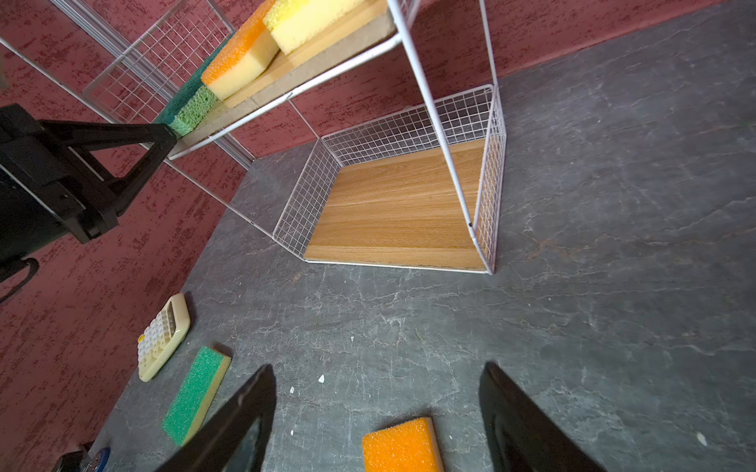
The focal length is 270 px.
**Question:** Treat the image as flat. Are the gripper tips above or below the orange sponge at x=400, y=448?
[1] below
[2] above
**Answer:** [2]

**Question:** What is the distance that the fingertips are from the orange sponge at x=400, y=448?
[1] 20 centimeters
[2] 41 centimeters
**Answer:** [1]

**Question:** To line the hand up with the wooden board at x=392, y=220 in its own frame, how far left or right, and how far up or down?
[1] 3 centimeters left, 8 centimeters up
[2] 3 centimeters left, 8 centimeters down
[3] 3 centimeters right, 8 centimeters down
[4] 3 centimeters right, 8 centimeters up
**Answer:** [3]

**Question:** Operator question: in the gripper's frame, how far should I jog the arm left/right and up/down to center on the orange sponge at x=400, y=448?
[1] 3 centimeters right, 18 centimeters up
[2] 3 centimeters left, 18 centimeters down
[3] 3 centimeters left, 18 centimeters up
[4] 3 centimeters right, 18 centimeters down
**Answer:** [4]

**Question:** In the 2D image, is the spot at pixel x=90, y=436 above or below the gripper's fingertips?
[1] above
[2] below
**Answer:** [2]

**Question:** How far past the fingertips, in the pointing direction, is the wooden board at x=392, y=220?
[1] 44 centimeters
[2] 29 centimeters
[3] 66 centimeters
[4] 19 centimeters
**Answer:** [2]

